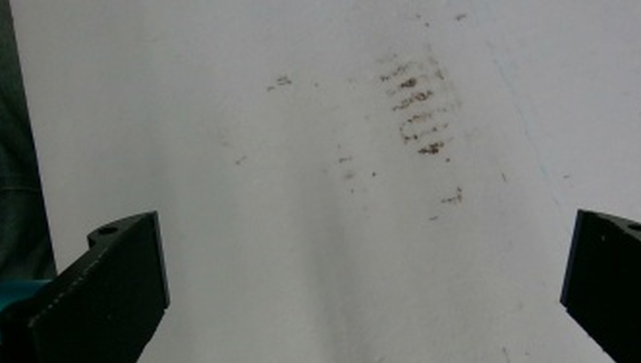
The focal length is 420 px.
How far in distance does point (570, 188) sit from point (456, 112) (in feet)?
0.274

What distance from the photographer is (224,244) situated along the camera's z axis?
250mm

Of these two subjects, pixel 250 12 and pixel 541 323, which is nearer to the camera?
pixel 541 323

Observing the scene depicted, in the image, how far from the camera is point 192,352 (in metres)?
0.235

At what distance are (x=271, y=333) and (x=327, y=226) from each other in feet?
0.228

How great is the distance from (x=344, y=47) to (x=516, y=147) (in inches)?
5.01

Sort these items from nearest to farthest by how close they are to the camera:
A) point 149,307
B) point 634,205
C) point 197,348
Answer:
point 149,307 → point 197,348 → point 634,205

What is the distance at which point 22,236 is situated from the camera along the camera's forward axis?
342 millimetres

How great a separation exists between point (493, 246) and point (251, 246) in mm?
144

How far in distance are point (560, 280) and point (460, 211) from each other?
7.1 cm

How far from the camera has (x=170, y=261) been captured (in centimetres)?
24.7

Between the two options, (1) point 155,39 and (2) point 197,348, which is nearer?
(2) point 197,348

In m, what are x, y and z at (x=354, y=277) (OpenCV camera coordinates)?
(0.020, 0.056, 0.245)

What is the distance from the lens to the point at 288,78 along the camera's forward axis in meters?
0.275

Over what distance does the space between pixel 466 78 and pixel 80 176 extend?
0.253 metres

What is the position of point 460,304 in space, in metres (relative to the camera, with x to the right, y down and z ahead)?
(0.082, 0.072, 0.242)

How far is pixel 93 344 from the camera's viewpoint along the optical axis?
7.1cm

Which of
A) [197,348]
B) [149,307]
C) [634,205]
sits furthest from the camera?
[634,205]

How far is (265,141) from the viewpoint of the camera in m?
0.265

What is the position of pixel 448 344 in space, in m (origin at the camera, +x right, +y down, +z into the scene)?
(0.074, 0.094, 0.237)

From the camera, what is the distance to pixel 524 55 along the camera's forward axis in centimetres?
27.9

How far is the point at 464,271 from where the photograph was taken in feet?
0.809

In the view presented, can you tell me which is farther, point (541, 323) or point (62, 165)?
point (62, 165)
